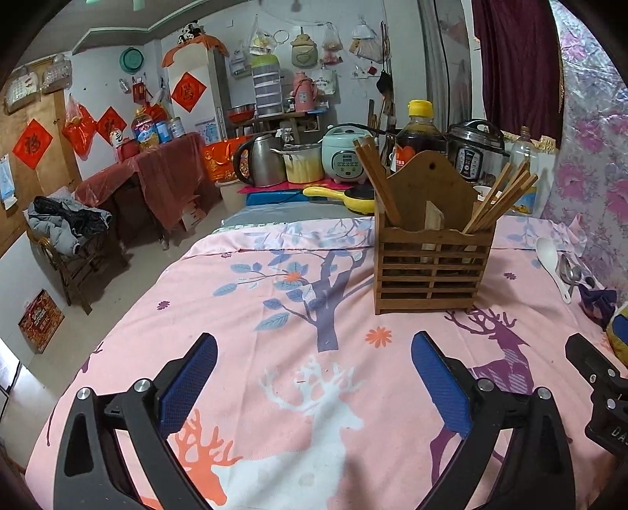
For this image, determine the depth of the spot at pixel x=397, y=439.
Depth: 162 millimeters.
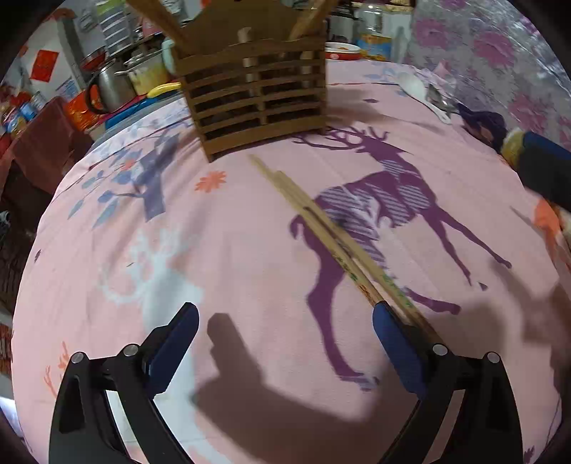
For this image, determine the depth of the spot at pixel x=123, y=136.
Depth: 306 millimeters.
